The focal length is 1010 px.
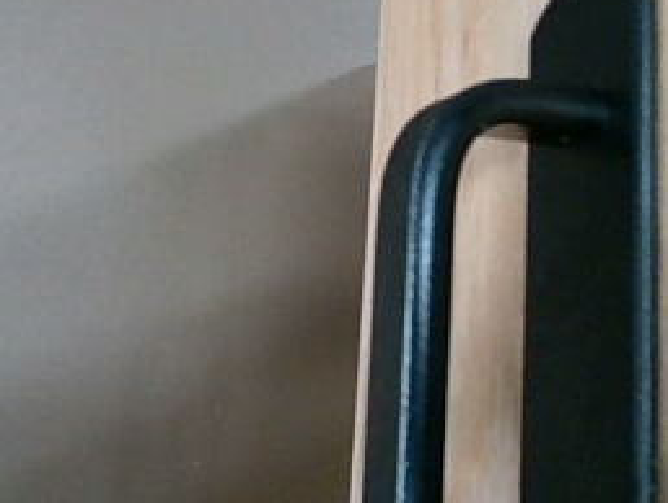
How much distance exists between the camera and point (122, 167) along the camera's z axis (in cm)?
38.6

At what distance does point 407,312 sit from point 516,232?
0.162 feet

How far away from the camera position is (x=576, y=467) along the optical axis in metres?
0.164

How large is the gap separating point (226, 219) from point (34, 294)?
0.267ft

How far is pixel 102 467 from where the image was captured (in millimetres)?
378

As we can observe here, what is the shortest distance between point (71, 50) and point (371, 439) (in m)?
0.279

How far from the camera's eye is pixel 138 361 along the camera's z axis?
385 millimetres

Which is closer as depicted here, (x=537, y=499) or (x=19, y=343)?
(x=537, y=499)

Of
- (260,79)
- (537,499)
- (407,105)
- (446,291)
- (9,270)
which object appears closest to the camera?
(446,291)

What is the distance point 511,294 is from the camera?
184 mm

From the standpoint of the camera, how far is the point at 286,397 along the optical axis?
407 millimetres

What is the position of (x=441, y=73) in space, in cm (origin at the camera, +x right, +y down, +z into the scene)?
(2.3, -3.9, 22.3)

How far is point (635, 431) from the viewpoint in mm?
153

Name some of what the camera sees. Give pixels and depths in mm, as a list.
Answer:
- handle (418, 410): 141 mm

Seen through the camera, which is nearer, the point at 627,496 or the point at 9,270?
the point at 627,496

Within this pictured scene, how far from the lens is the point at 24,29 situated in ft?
1.223

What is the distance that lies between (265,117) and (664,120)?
10.37 inches

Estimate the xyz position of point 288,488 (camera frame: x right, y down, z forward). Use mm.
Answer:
(-19, 93, 406)
